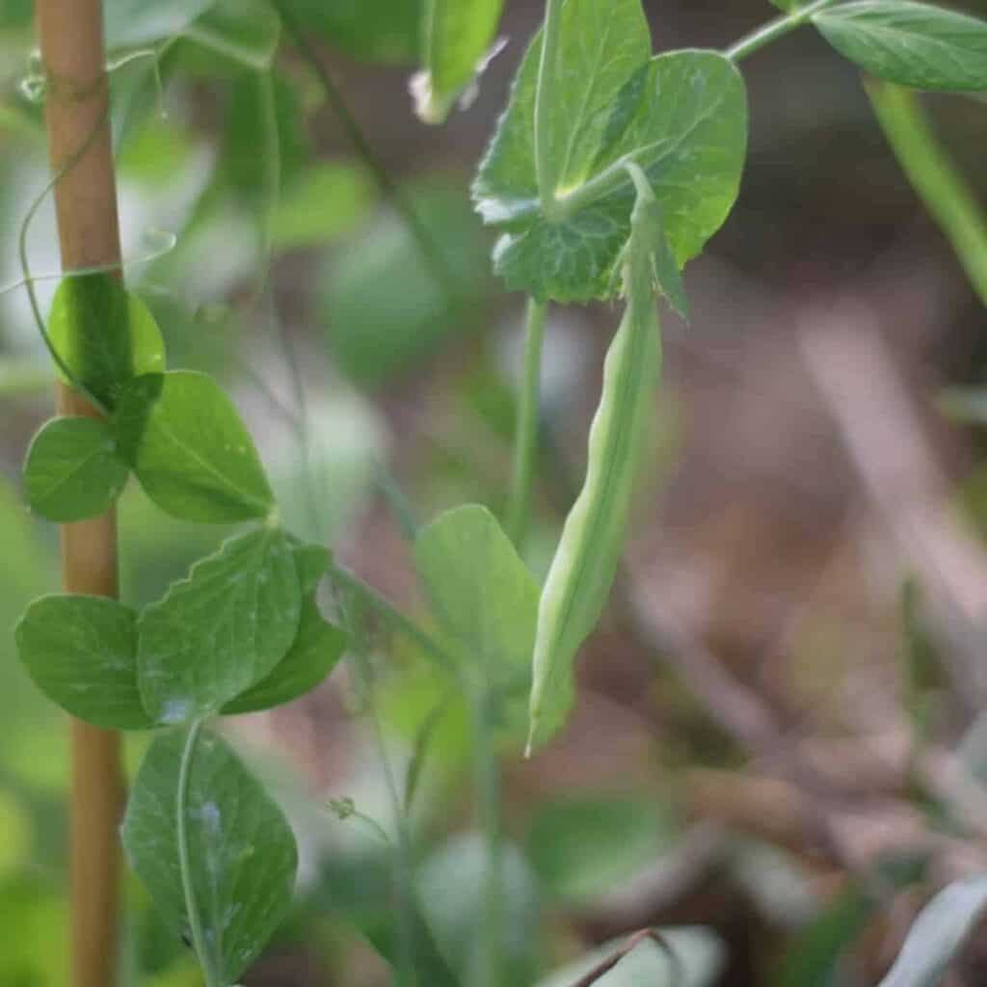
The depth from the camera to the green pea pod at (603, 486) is 0.27 m.
